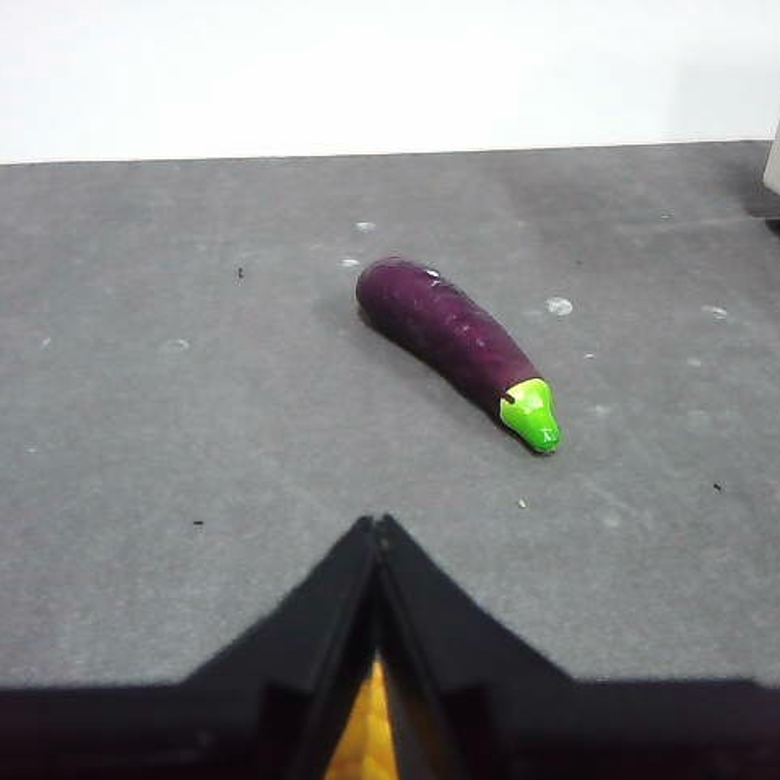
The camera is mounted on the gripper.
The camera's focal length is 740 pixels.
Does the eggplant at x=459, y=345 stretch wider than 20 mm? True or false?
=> true
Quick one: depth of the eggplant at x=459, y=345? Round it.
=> ~37 cm
